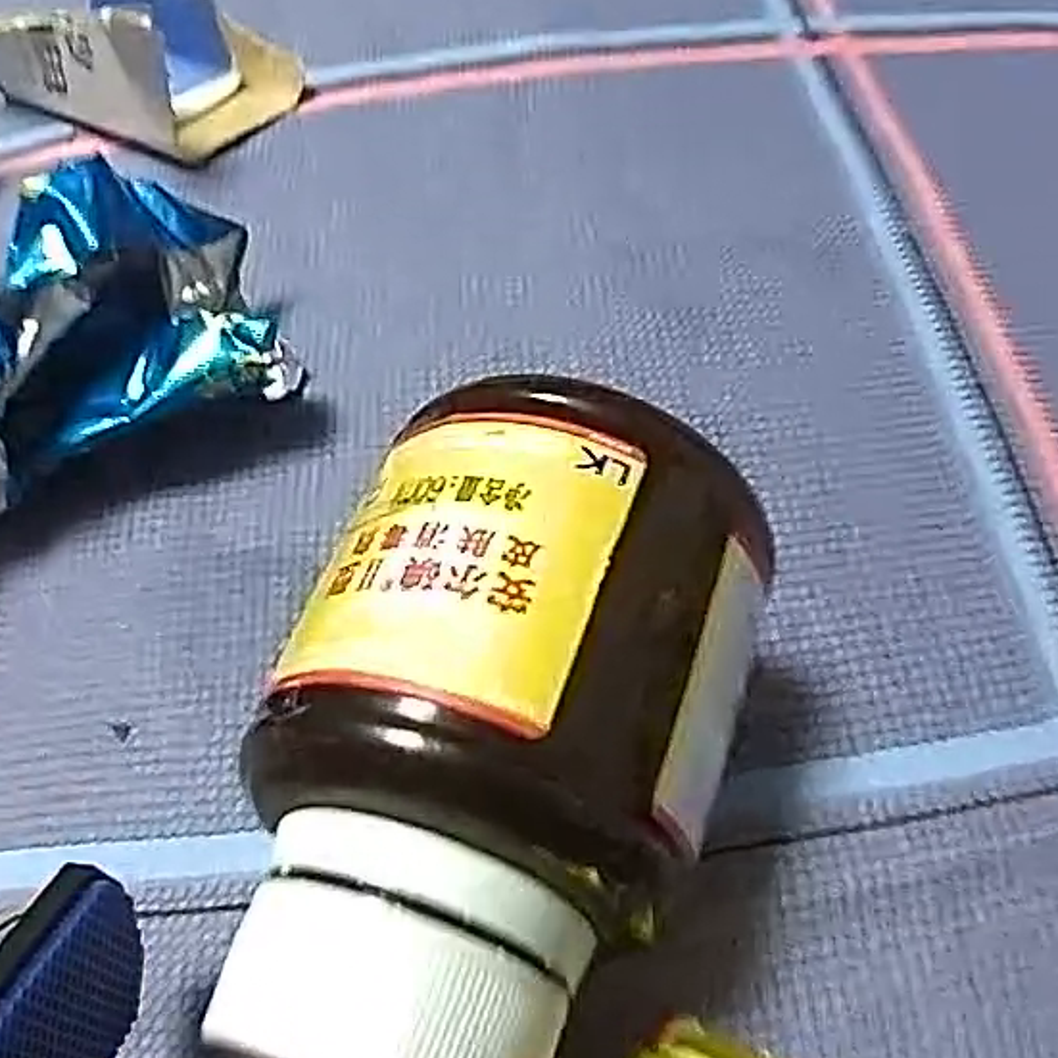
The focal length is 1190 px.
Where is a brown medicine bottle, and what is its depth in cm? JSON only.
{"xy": [484, 749], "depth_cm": 9.2}
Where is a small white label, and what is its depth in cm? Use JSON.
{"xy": [728, 628], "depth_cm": 11.2}
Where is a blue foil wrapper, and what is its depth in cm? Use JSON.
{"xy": [110, 325], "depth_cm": 15.8}
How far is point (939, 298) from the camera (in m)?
0.18
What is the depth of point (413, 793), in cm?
9.2
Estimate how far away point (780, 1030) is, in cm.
11.7
